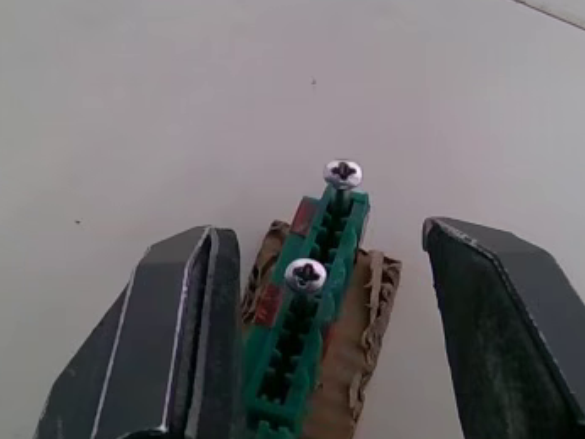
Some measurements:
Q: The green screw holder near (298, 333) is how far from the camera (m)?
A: 0.100
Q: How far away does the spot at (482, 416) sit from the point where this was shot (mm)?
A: 77
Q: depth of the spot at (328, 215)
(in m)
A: 0.115
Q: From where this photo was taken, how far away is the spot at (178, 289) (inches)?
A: 2.8
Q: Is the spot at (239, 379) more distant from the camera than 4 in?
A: no
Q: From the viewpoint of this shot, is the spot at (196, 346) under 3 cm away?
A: no
